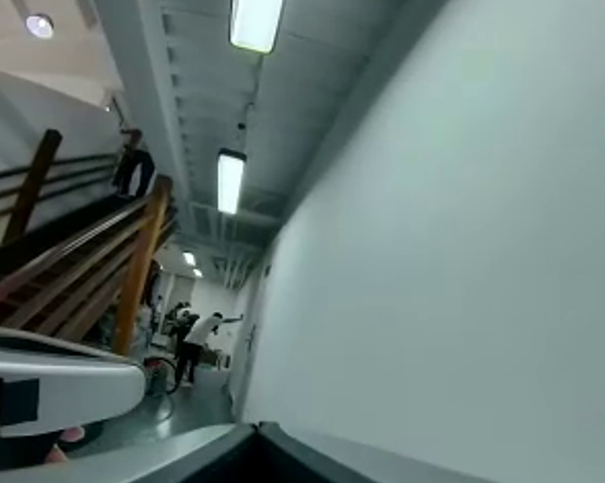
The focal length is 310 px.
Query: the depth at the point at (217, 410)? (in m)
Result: 3.282 m
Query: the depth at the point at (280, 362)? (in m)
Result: 1.759 m
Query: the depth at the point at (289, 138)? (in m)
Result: 2.294 m
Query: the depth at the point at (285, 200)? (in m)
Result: 3.324 m
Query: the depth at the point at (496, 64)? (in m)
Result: 0.572 m
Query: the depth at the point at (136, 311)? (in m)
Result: 2.435 m
